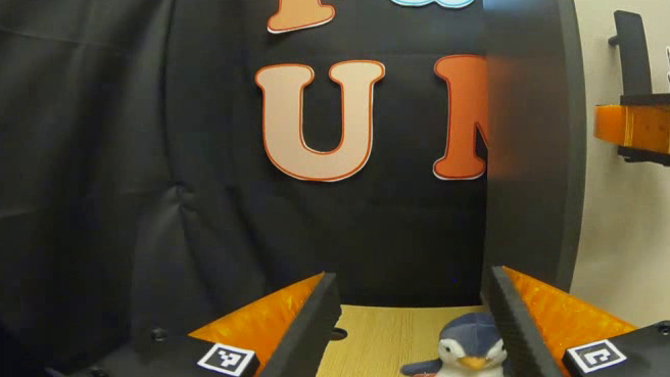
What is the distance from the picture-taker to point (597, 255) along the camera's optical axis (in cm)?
23.2

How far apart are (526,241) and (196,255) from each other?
0.815 meters

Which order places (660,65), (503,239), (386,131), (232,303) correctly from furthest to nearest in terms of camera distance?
(232,303), (386,131), (503,239), (660,65)

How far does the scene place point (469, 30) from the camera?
2.000 feet

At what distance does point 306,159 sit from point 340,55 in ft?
0.935

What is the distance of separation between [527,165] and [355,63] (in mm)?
478

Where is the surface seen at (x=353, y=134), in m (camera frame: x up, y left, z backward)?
(0.135, -0.041, -0.712)

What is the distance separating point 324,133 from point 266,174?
0.641ft

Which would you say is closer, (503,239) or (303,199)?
(503,239)

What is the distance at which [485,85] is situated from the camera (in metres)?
0.594

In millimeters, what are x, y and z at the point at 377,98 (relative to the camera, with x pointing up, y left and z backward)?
(222, -90, -683)

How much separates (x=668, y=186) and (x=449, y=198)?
49.5cm

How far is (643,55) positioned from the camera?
15.0 cm

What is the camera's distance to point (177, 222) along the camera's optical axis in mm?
821

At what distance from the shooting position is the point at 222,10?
29.74 inches

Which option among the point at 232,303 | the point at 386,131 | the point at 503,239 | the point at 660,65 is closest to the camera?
the point at 660,65

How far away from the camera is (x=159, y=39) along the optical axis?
75.8 centimetres

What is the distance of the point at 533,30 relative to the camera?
0.272 meters

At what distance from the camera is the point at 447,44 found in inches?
24.67

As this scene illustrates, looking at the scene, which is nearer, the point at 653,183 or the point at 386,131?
the point at 653,183

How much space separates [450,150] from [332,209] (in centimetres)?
31.1

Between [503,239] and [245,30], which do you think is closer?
[503,239]

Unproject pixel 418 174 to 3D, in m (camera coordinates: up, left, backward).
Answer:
(0.033, -0.179, -0.690)
